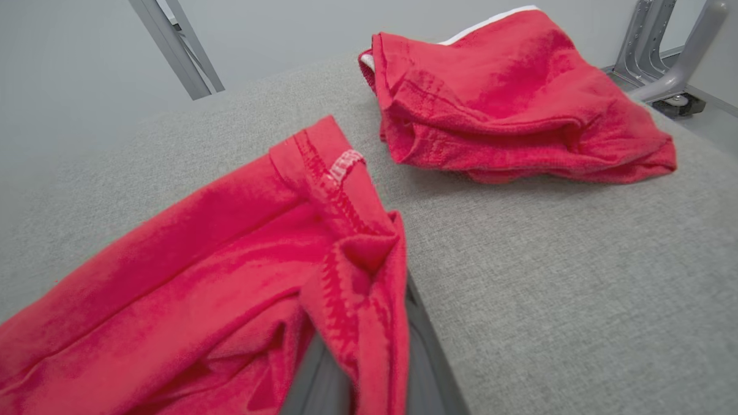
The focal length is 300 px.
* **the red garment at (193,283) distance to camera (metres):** 0.12
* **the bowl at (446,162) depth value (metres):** Not found
